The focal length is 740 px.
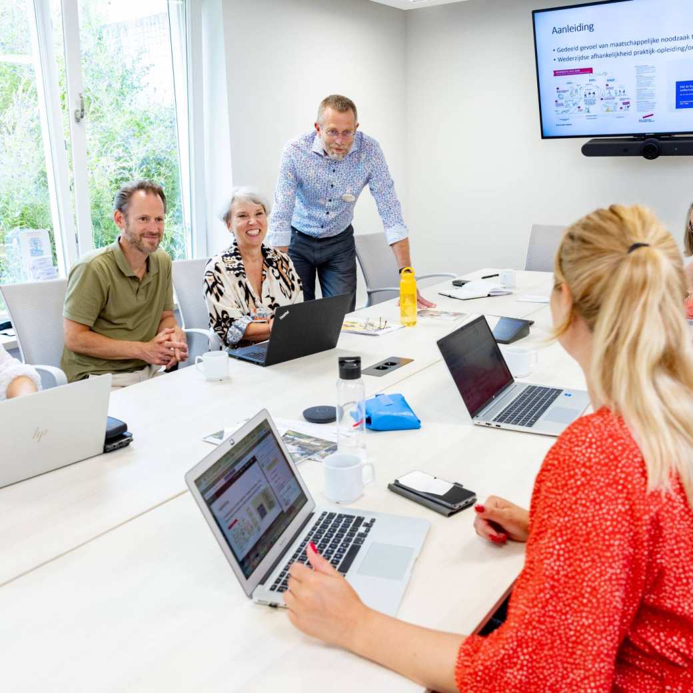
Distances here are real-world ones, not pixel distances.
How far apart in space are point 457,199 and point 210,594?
16.4 ft

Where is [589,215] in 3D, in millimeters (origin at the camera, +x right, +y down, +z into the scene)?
(345, -186, 1057)

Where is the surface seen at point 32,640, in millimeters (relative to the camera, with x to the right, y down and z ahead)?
(-474, 443, 1123)

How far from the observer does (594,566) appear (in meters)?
0.85

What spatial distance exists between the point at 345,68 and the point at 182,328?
2.78m

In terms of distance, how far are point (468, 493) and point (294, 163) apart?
276 centimetres

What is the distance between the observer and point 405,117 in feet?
19.5

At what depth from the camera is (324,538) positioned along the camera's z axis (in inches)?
53.8

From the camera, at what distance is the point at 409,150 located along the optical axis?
6.00 meters

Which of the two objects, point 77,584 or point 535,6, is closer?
point 77,584

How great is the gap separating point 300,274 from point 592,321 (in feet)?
10.8

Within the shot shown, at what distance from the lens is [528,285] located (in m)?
3.90

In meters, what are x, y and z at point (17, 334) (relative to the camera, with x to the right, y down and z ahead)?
(-1.22, -0.04, 2.76)

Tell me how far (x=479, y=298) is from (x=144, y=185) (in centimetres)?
164

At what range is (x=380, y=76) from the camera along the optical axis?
5.59m

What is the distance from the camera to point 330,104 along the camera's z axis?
359 centimetres

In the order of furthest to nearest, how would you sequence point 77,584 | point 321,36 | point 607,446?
1. point 321,36
2. point 77,584
3. point 607,446

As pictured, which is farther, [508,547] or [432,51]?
[432,51]

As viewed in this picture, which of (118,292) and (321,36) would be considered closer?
(118,292)

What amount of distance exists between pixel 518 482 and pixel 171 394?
1111 mm

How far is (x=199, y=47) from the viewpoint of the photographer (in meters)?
4.35

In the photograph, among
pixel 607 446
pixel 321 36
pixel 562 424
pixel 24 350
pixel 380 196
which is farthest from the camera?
pixel 321 36

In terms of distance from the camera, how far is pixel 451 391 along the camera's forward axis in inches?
87.7
